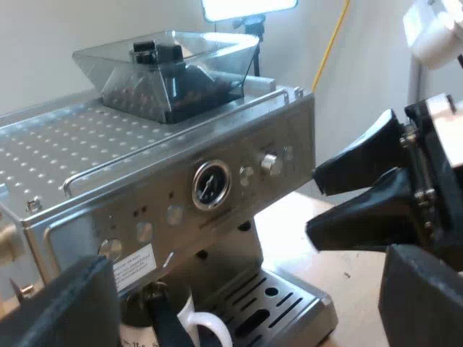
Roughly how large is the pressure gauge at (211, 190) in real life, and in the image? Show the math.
Physical size ≈ 4.5 cm
Endpoints: (211, 160), (211, 210)
Apparent size = 210 − 160 = 50 px
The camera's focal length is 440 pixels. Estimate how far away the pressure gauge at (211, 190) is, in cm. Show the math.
Depth = focal length × physical size / apparent size = 440 × 4.5 / 50 = 39.6 cm
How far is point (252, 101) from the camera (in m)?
0.417
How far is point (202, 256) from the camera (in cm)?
46.1
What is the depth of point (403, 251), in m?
0.109
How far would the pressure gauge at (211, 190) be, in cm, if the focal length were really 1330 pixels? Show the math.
Depth = focal length × physical size / apparent size = 1330 × 4.5 / 50 = 119.7 cm
